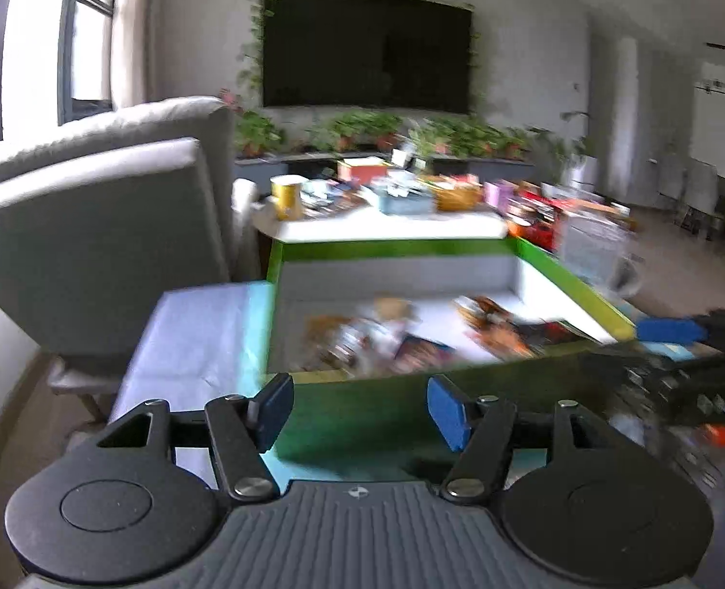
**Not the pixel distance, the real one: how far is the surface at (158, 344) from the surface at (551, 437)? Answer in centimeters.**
~33.6 cm

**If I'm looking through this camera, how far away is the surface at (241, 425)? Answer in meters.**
~0.084 m

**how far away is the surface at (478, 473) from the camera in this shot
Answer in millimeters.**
~66 mm

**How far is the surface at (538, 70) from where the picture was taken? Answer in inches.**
~97.5 in

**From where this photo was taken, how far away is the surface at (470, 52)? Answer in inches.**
~89.9 in

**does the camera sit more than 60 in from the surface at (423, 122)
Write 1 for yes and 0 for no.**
1

